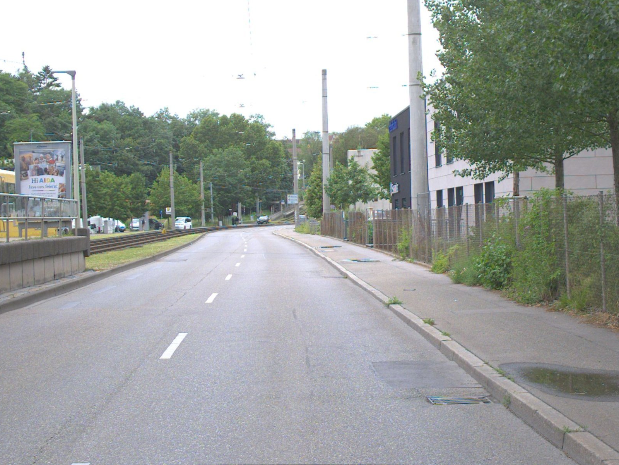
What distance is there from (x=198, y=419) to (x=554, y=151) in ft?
62.2

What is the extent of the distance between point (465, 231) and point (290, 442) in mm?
22562

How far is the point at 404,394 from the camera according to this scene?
11.6 metres

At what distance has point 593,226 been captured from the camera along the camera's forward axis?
18.6 meters

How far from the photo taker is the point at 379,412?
1038 centimetres

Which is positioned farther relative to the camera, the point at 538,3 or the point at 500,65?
the point at 500,65

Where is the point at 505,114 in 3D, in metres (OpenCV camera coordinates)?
(3.55, -2.11, 23.96)

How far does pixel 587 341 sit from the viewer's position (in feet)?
47.6

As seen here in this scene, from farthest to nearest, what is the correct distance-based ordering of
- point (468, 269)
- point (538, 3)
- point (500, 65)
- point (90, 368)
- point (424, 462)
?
point (468, 269)
point (500, 65)
point (538, 3)
point (90, 368)
point (424, 462)

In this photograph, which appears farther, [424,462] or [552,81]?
[552,81]

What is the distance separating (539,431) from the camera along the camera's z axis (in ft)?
31.0

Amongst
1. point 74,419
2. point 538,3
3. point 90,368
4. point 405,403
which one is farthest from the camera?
point 538,3

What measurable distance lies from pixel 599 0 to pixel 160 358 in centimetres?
601

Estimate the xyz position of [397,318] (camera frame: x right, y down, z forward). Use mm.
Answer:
(1296, 1268, 19631)

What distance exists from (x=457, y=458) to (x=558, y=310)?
35.3ft

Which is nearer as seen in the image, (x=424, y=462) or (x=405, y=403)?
(x=424, y=462)

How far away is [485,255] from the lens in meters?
27.5

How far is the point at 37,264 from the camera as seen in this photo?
2555 centimetres

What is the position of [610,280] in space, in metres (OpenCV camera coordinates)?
(3.99, 0.63, 17.59)

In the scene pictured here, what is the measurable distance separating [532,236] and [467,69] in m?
6.79

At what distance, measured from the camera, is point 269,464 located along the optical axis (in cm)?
816

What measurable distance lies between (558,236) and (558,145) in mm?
5509

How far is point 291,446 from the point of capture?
342 inches
